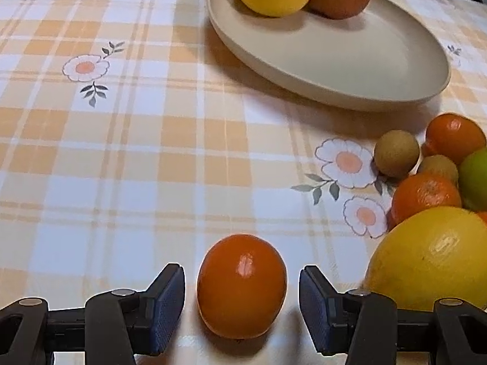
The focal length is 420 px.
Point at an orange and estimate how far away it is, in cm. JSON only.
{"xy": [241, 285], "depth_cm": 13.9}
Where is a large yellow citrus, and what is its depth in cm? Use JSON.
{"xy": [434, 258], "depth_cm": 14.4}
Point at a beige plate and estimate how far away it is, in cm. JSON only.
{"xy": [356, 59], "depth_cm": 31.5}
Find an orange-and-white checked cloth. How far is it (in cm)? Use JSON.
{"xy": [23, 109], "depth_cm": 22.7}
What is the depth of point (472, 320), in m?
0.084
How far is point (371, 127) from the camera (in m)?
0.270
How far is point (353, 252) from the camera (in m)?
0.204
